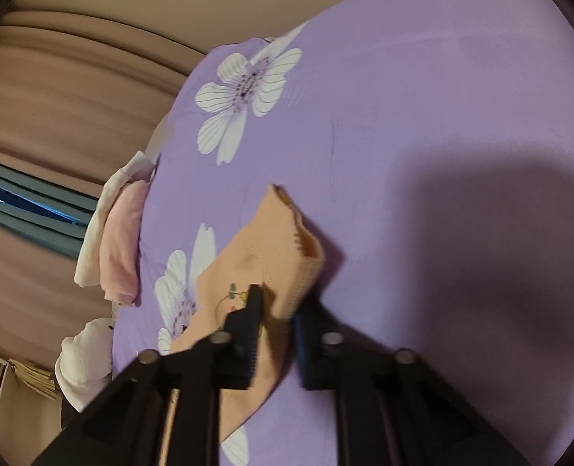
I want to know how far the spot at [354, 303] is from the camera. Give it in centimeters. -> 9.0 cm
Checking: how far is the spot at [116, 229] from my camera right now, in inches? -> 13.6 in
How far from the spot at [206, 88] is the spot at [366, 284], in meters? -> 0.418 m
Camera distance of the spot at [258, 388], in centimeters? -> 11.1 cm
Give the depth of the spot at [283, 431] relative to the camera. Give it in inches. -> 3.6 in
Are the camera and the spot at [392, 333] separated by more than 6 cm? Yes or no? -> Yes
